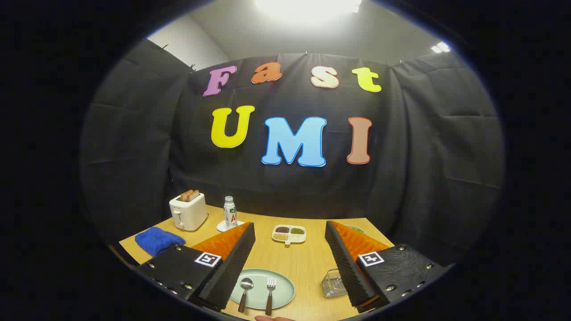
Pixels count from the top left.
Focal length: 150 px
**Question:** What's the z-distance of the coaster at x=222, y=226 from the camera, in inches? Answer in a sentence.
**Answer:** The coaster at x=222, y=226 is at a depth of 24.9 inches.

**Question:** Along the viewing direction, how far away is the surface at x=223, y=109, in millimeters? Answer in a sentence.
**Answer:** The surface at x=223, y=109 appears at a camera distance of 904 millimeters.

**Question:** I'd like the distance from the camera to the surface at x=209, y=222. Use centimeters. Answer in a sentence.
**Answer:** The surface at x=209, y=222 appears at a camera distance of 67.0 centimeters.

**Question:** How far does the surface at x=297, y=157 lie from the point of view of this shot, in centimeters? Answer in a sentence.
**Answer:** The camera is separated from the surface at x=297, y=157 by 84.1 centimeters.

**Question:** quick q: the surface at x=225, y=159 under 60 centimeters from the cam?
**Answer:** no

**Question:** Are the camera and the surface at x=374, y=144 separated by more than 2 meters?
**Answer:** no

